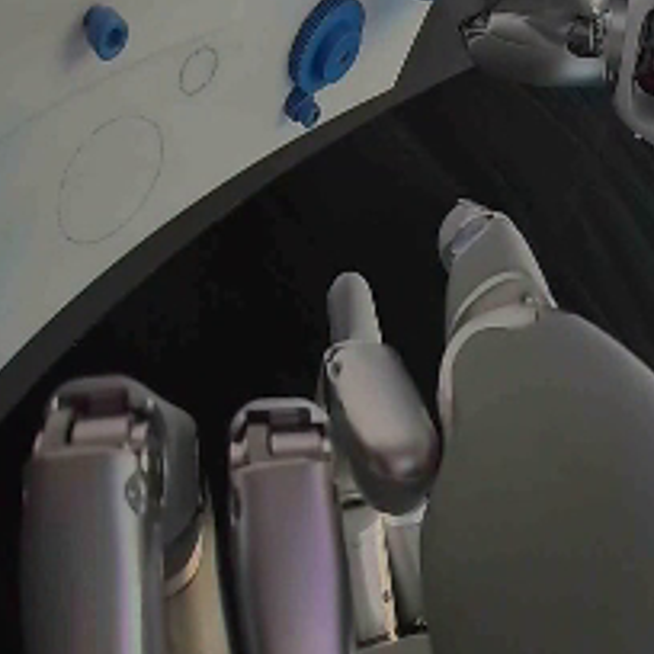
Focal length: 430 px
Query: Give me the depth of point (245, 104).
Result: About 273mm from the camera.
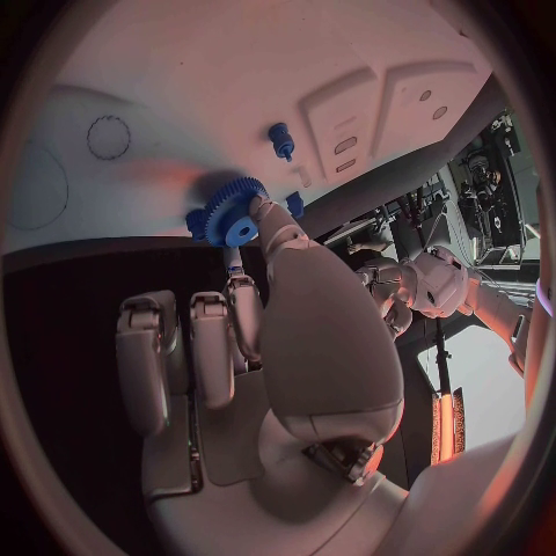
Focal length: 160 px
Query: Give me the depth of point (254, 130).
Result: About 84mm from the camera.
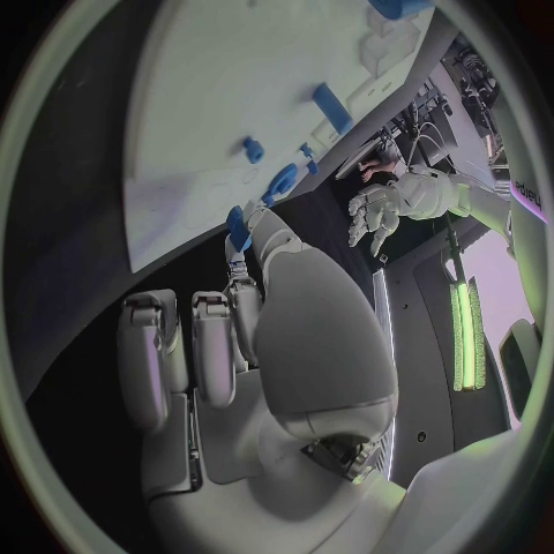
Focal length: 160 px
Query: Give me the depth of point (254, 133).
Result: About 103mm from the camera.
